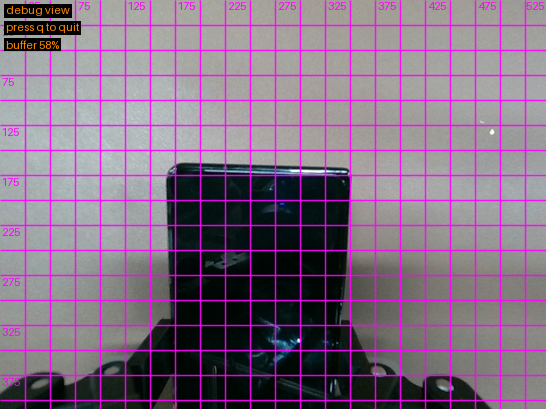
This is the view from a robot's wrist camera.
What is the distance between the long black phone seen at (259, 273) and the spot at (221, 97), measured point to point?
around 9.3 cm
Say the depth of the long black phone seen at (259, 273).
around 12.8 cm
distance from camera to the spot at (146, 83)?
around 15.9 cm
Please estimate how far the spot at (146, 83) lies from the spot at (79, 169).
around 5.2 cm
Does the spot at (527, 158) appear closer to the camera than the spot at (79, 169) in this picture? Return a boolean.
false
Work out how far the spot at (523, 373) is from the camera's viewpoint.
around 19.9 cm
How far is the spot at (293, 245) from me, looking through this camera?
around 12.5 cm
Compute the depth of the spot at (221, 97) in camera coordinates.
around 16.6 cm
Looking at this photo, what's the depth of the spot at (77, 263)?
around 15.1 cm
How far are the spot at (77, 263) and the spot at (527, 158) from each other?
around 25.9 cm
